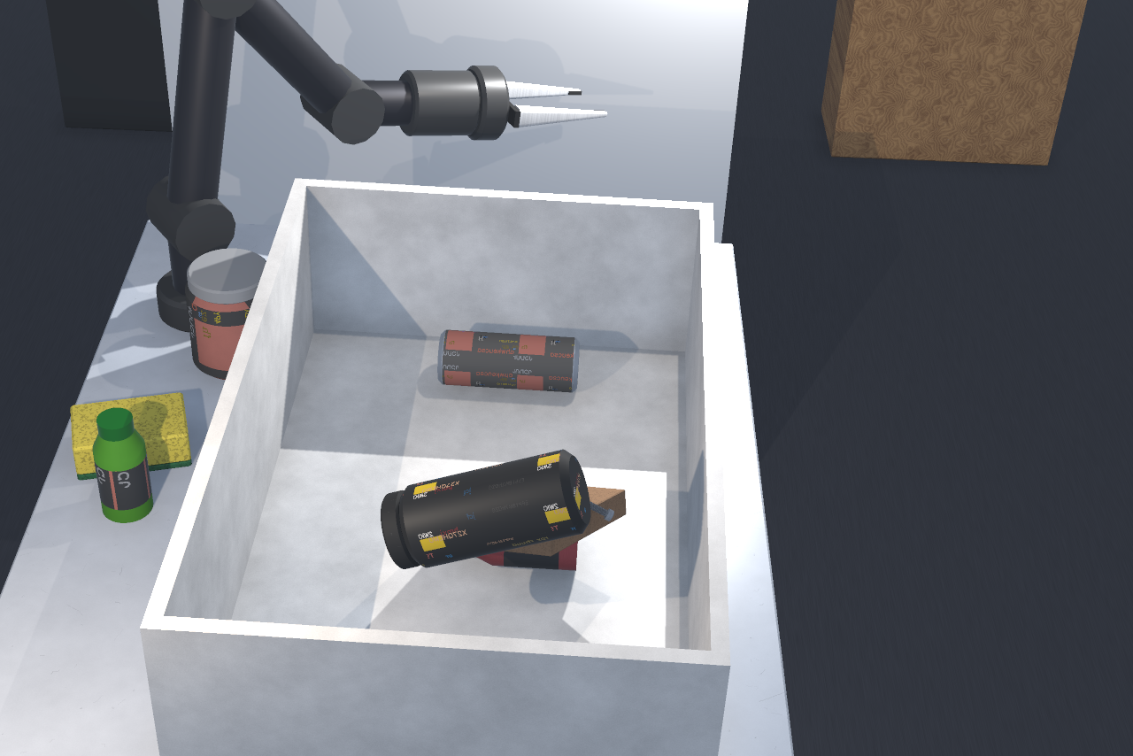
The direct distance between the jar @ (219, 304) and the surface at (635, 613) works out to 0.50 metres.
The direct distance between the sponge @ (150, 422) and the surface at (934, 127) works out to 2.24 metres.
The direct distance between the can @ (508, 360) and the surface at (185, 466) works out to 0.32 metres.
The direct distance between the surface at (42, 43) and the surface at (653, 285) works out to 2.46 metres.
